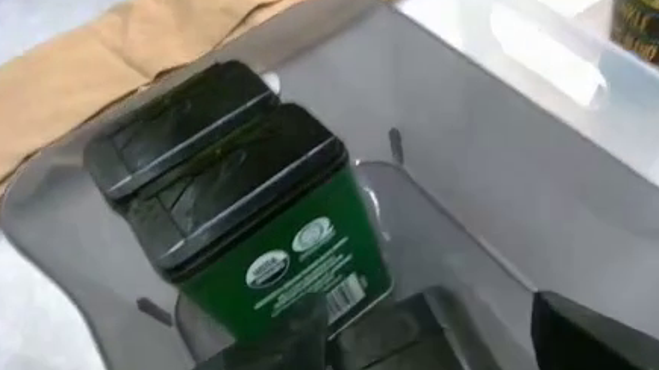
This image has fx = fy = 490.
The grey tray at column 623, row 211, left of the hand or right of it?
right
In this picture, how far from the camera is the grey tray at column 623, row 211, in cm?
approximately 20.5 cm
